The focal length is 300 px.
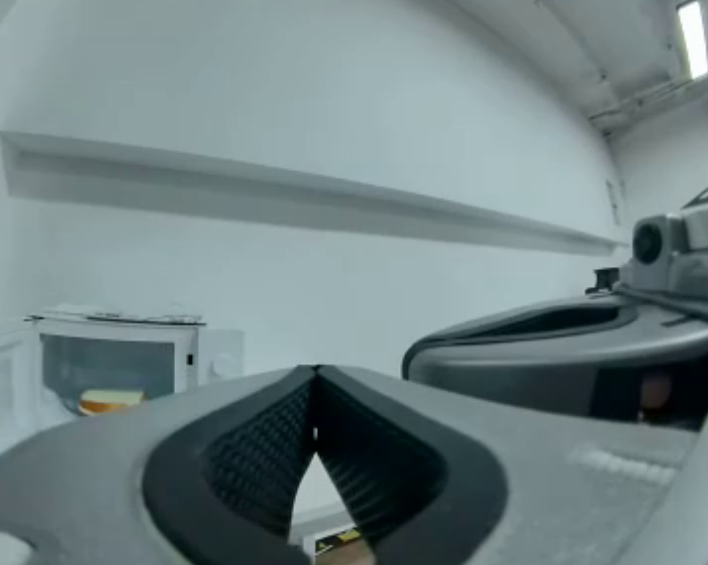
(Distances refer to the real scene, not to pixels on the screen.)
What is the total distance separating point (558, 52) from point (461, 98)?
6.162ft

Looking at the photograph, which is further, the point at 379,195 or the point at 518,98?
the point at 518,98

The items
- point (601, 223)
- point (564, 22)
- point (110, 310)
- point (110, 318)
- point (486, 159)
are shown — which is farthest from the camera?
point (601, 223)

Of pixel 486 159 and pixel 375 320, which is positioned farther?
pixel 486 159

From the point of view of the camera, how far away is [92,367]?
656mm

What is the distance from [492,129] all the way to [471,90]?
281mm

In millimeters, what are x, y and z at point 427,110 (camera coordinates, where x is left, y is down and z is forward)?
(-379, -830, 1296)

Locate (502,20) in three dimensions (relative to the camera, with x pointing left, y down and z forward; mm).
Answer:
(-1322, -2092, 1787)

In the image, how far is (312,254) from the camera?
3.631 ft

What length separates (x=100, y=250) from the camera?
2.401 feet

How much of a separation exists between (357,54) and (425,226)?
34.31 inches

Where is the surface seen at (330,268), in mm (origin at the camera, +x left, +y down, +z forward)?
(91, -52, 1146)

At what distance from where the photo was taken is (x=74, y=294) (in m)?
0.690

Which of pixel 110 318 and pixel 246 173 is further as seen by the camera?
pixel 246 173

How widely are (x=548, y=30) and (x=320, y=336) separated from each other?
3101mm

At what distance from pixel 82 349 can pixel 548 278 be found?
8.587 feet

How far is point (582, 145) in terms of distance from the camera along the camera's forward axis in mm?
2639

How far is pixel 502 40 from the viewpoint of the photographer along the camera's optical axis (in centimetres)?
195.4

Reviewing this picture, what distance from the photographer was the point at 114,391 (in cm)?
55.9

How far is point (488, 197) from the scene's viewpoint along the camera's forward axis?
1.501 metres

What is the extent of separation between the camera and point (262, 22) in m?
0.847

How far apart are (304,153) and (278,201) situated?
0.209 meters

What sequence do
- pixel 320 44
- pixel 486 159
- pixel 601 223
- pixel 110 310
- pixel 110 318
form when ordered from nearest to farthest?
pixel 110 318, pixel 110 310, pixel 320 44, pixel 486 159, pixel 601 223
